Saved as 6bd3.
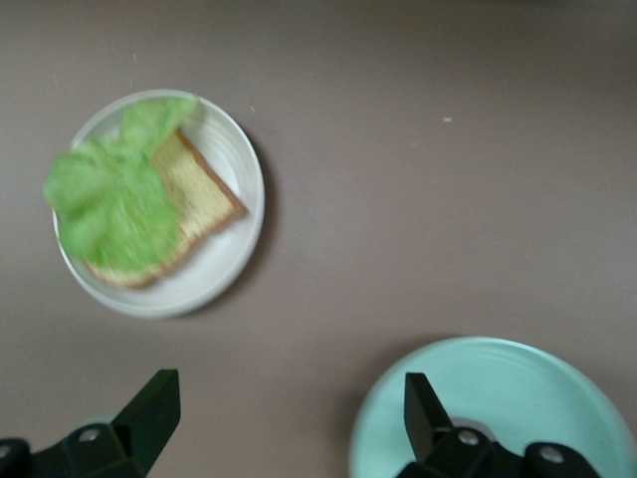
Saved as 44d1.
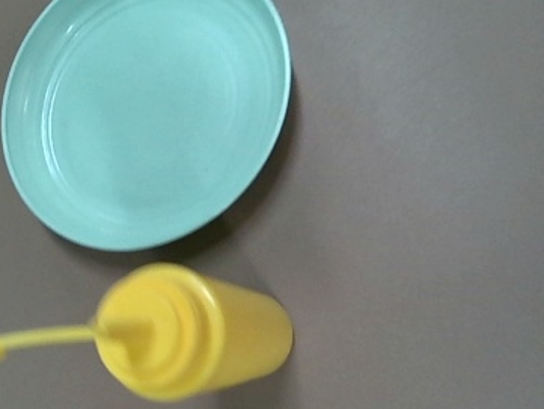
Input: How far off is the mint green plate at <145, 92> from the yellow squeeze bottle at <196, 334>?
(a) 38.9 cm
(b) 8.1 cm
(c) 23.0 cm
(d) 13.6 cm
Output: c
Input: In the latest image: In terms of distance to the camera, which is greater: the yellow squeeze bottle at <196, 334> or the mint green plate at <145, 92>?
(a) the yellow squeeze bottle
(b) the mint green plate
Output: b
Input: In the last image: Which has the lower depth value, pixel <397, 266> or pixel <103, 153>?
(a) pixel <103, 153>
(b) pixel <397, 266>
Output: b
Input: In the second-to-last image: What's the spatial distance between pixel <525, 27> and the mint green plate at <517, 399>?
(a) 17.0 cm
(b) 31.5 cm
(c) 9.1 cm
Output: b
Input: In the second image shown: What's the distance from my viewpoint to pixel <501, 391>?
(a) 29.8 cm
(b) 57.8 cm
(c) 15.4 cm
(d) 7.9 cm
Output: a
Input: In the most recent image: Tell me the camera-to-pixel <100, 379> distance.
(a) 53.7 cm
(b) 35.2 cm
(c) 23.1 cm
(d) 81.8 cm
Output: b
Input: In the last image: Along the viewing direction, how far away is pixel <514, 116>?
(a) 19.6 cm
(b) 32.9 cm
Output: b
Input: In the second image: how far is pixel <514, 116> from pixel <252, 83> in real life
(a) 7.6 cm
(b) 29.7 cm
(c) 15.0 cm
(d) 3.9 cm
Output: c
